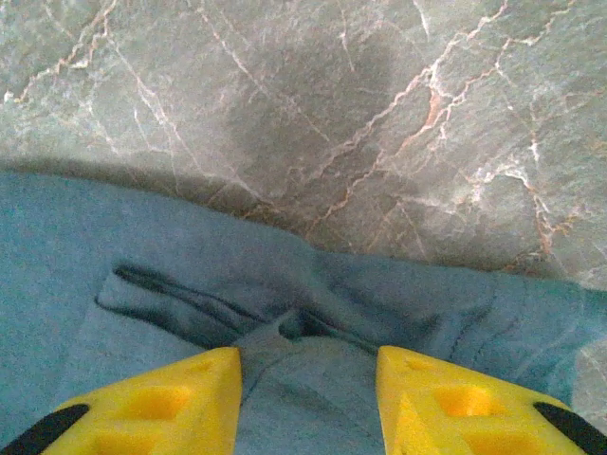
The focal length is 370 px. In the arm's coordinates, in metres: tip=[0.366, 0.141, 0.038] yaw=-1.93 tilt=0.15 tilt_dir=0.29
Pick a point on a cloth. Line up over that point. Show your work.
Cloth: at (127, 282)
Where the gripper would land: (309, 359)
Gap right in the picture ≈ -0.048 m
Gap up in the picture ≈ 0.018 m
Picture right, in the arm's axes = (cos(yaw), sin(yaw)) = (cos(-1.93), sin(-1.93)) = (-0.352, -0.936)
Picture up, in the arm's axes = (-sin(yaw), cos(yaw)) = (0.936, -0.352)
Move = gap right · picture right + gap up · picture up = -0.048 · (-0.352, -0.936) + 0.018 · (0.936, -0.352) = (0.034, 0.039) m
Target = tip + move = (0.366, 0.141) + (0.034, 0.039) = (0.400, 0.180) m
Length of the move = √(0.034² + 0.039²) = 0.052 m
Lined up before moving (within 0.02 m)? 0.052 ≥ 0.02, so no
